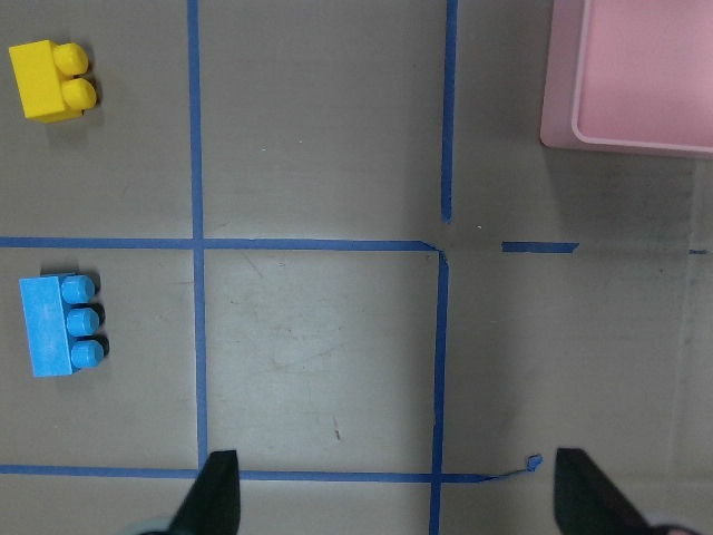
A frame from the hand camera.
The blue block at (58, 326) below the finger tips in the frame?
Nope.
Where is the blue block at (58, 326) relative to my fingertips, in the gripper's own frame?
Left 0.297 metres, down 0.032 metres, forward 0.320 metres.
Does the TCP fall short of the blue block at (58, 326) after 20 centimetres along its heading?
Yep.
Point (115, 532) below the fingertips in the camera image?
Yep.
